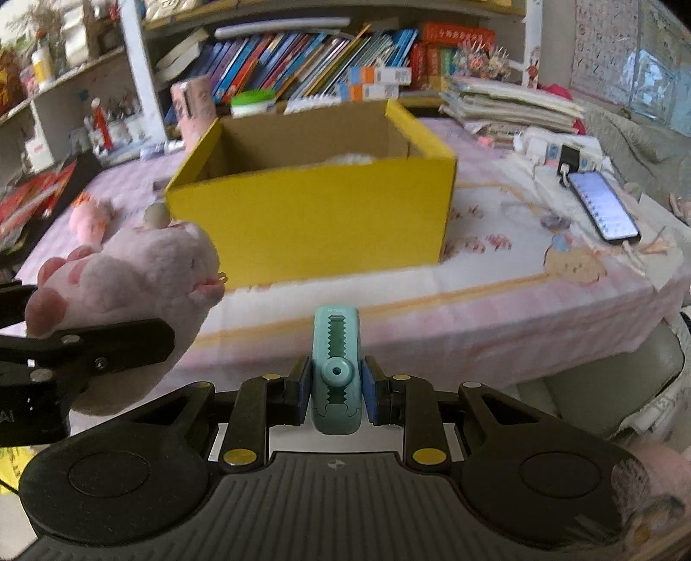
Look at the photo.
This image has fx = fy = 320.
Say the depth of the table at 497,294. No need to be exact. Spell it out.
Twenty-nine centimetres.
Distance of the spot at 498,268 from the lens? No need to be exact. Spell it out.
Thirty-one centimetres.
Tell me by how much the spot at 432,228 is farther from the camera than the small teal clip-like gadget at 336,367. No need to be exact. Spell it out.
Sixteen centimetres.
What depth would a depth sensor at the camera report for the spot at 223,247? No need to be exact. Spell it out.
Twenty-eight centimetres.
Tell me the distance from the camera to the spot at 573,383. No need to be exact. Spell it out.
Seventy-eight centimetres.
Next, the distance between the small teal clip-like gadget at 336,367 and the spot at 432,228. No need to be exact. Spell it out.
Twenty centimetres.
